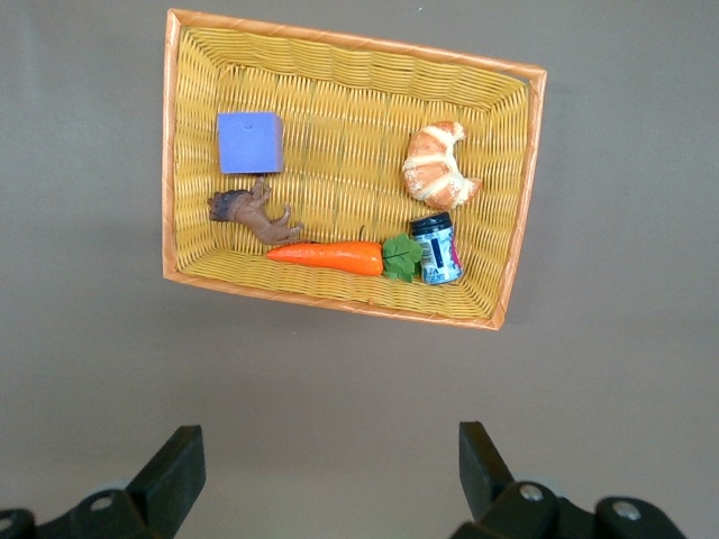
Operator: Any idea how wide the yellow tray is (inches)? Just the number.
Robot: 15.4
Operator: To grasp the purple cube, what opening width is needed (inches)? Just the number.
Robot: 2.5
